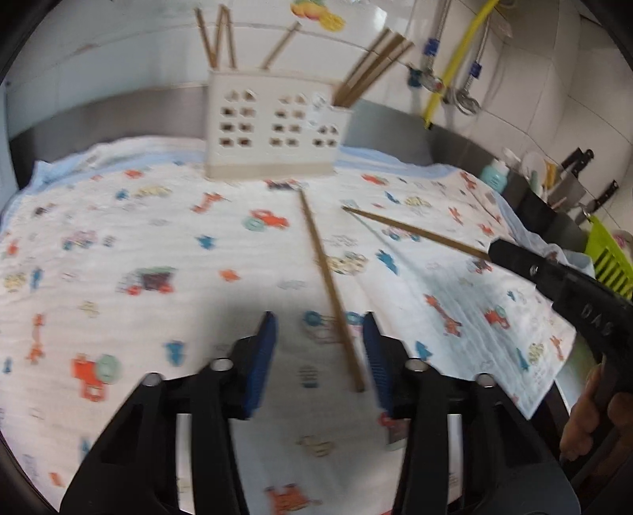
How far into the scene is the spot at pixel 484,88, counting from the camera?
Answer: 42.6 centimeters
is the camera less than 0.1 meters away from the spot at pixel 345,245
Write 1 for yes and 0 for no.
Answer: 0
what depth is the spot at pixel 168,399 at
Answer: 6.0 centimeters
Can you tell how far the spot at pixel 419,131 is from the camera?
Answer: 47.0 centimeters
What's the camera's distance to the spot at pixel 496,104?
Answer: 42.5 centimeters
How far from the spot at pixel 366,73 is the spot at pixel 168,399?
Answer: 32.7 centimeters
